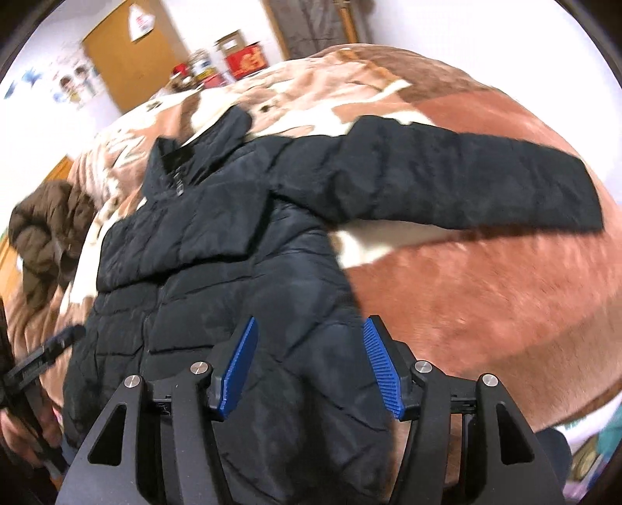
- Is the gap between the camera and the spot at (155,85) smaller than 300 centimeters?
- yes
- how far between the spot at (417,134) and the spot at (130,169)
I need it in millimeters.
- ~797 millimeters
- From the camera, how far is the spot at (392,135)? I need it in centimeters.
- ~24.5 centimeters
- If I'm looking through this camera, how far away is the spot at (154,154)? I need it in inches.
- ~17.6 inches
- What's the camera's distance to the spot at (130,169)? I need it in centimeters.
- ~57.0 centimeters
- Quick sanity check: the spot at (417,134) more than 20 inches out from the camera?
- no
